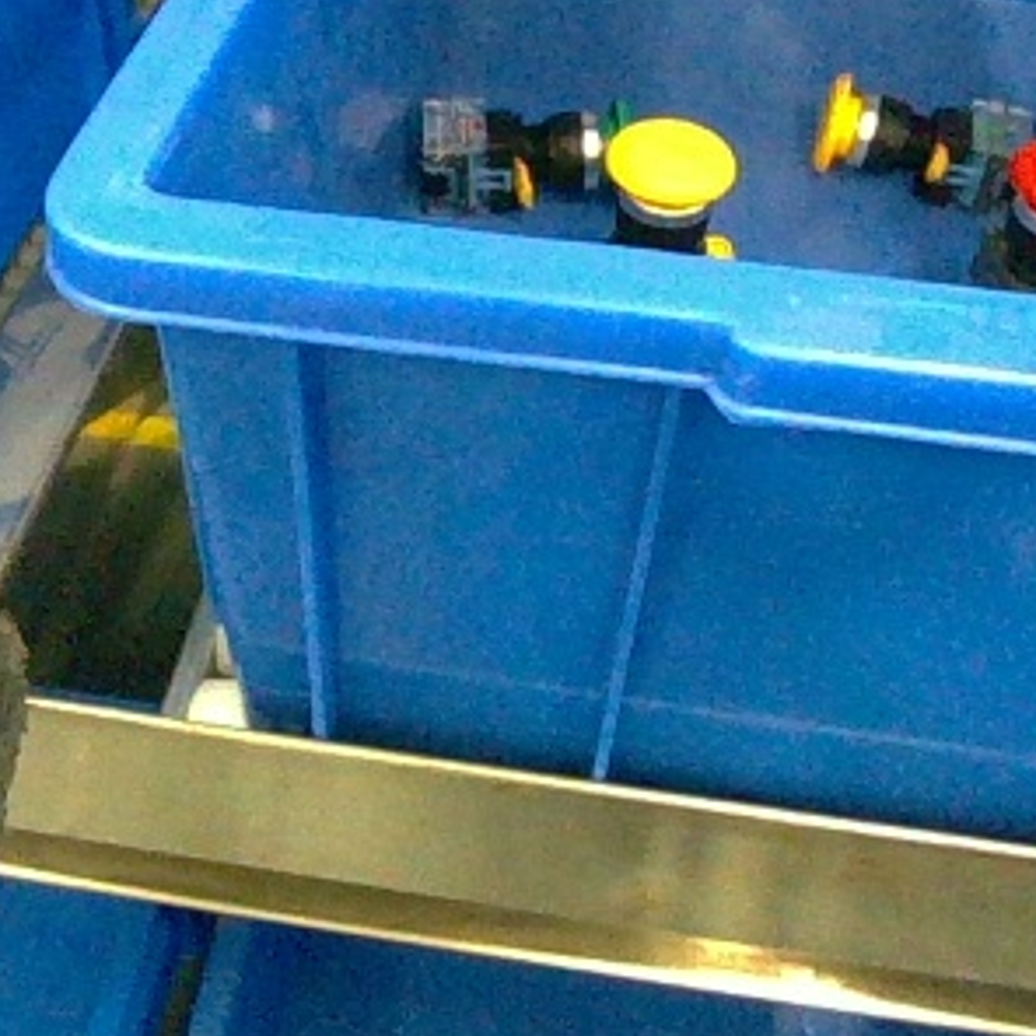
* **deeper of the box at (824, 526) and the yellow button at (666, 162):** yellow button
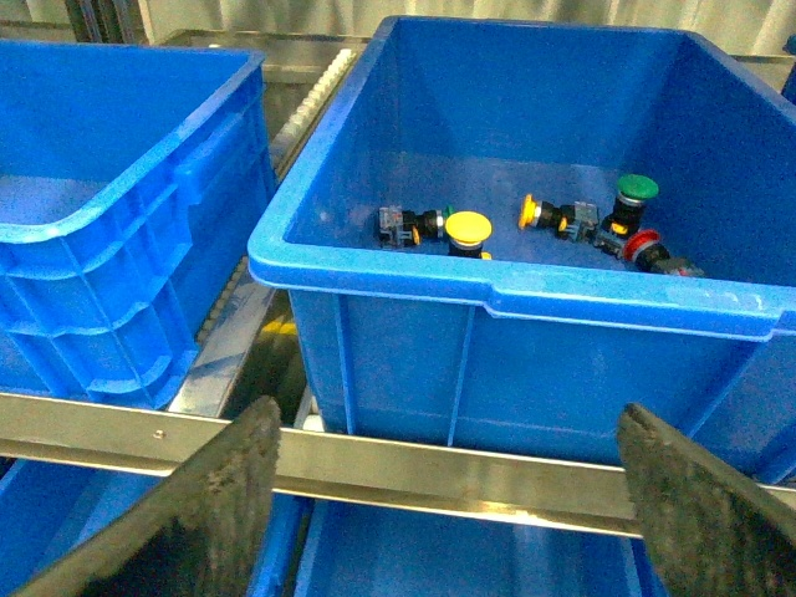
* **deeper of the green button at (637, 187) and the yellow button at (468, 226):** green button
